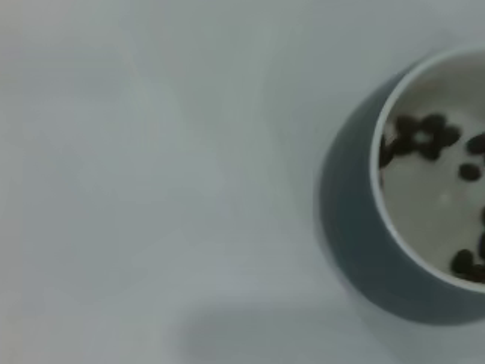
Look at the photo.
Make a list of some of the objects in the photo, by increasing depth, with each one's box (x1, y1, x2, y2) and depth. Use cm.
- brown coffee bean: [394, 115, 420, 136], 33.1 cm
- brown coffee bean: [420, 113, 446, 134], 33.5 cm
- brown coffee bean: [437, 125, 461, 148], 33.9 cm
- brown coffee bean: [450, 249, 474, 276], 34.0 cm
- brown coffee bean: [390, 136, 415, 156], 34.3 cm
- brown coffee bean: [458, 163, 480, 181], 34.4 cm
- brown coffee bean: [415, 142, 441, 162], 34.4 cm

